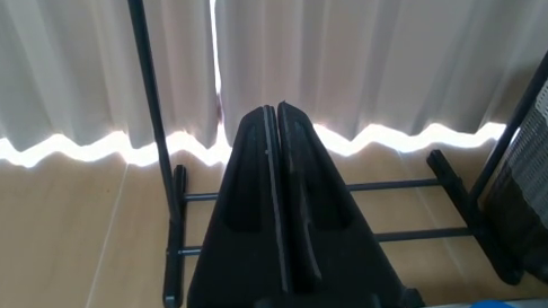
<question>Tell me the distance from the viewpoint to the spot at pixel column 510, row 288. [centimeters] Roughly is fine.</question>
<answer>86 cm</answer>
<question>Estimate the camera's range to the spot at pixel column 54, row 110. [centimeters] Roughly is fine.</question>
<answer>105 cm</answer>
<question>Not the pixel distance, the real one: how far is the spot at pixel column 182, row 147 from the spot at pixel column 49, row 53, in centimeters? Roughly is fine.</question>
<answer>46 cm</answer>
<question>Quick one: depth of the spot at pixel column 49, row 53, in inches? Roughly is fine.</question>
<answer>36 in</answer>
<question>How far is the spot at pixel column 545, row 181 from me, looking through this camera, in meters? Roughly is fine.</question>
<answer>0.77 m</answer>
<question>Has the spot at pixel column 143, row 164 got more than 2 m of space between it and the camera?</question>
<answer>no</answer>
